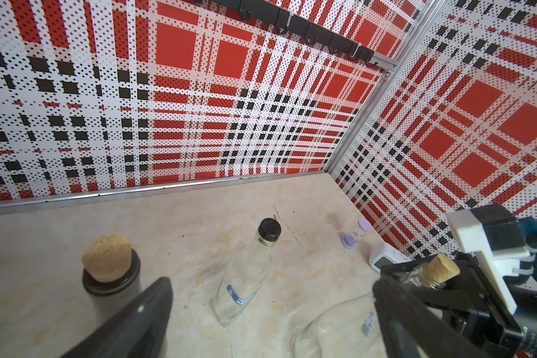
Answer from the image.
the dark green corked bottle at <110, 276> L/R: left
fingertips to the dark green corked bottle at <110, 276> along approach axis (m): 0.017
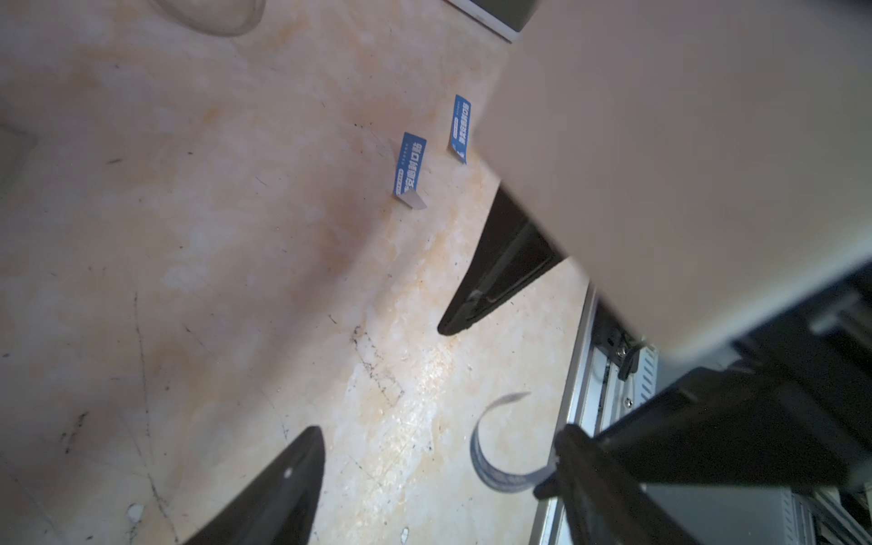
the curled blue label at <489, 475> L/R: right
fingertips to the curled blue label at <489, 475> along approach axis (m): 0.080
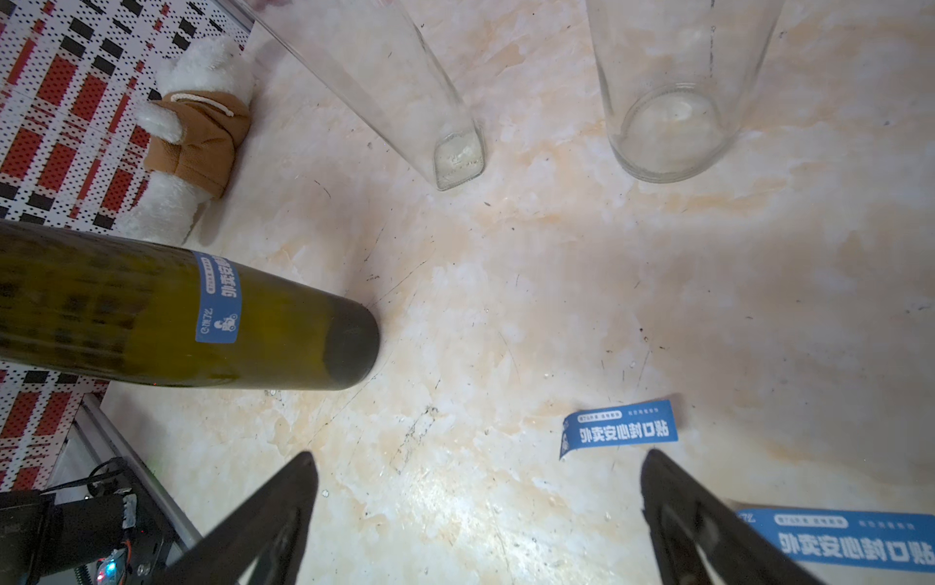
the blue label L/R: left
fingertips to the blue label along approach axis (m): 0.103
